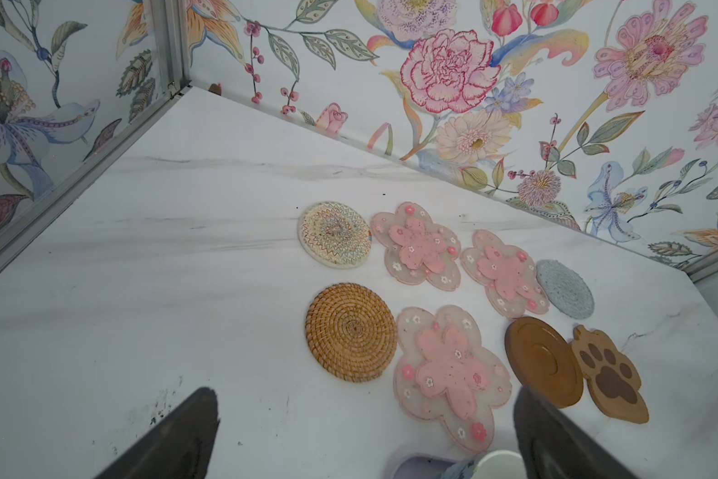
Suppose you drive the end effector forward by 14 cm. Would you still come up short of the tan woven coaster located at (x=350, y=321)?
Answer:
Yes.
Which side of the fingers is the pink flower coaster located at (x=450, y=376) on, and how far over? [cm] Reply in plain English.
Answer:
Probably 10.1 cm right.
how much further forward from the gripper tips to the pink flower coaster located at (x=450, y=376)
[cm] Reply in plain English.
Answer:
18.5 cm forward.
